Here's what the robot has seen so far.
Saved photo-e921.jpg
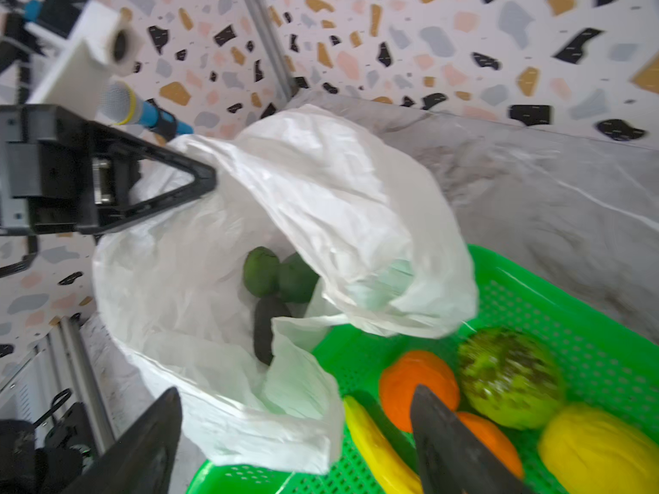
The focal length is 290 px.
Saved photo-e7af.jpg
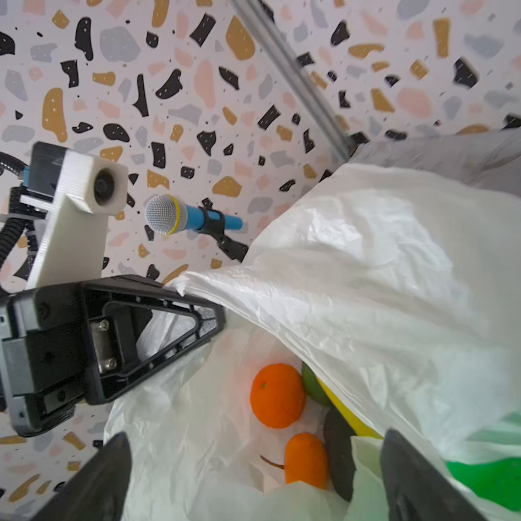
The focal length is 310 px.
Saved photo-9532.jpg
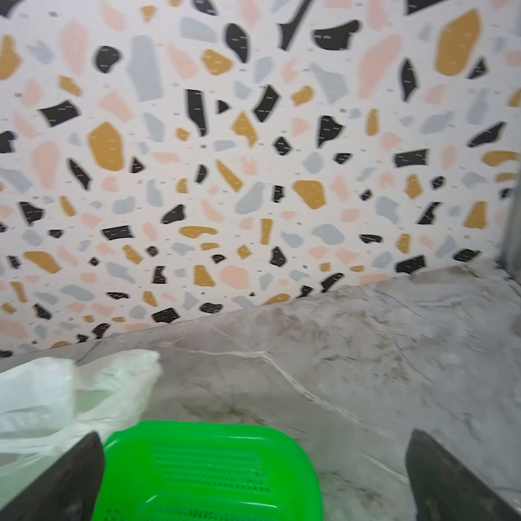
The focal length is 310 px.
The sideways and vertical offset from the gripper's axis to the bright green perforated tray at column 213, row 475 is 46mm to the left and 266mm down.
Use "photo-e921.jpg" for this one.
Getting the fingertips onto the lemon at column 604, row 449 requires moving 214mm to the right, 125mm down and 51mm forward.
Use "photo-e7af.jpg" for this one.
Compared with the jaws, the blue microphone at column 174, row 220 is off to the left.
